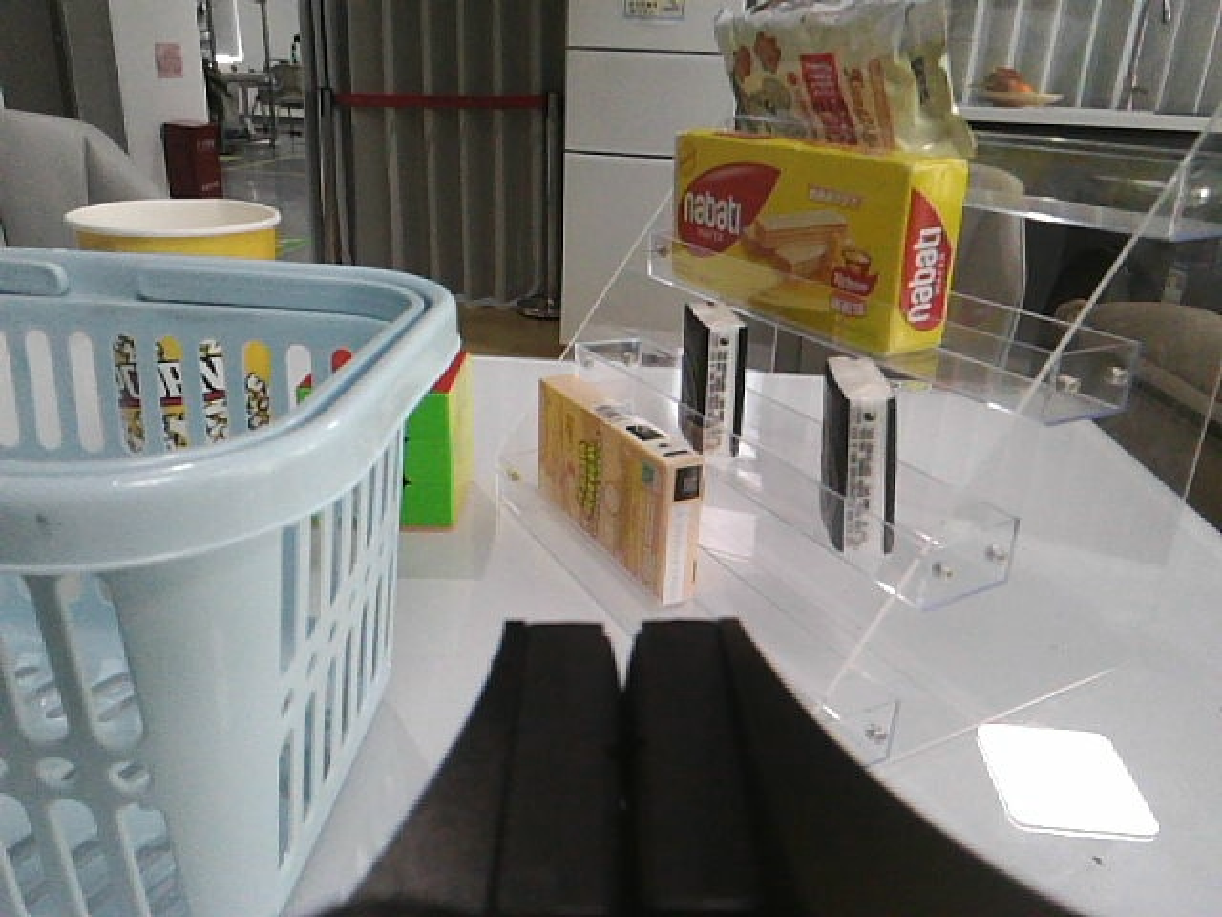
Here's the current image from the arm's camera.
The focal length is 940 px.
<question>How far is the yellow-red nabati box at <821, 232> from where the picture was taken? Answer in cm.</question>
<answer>47.9 centimeters</answer>
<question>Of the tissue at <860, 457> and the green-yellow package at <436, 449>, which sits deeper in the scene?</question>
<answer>the green-yellow package</answer>
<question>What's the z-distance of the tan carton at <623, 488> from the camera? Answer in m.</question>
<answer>0.514 meters</answer>
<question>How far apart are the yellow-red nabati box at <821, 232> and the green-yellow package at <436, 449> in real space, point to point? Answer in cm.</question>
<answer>25.4 centimeters</answer>
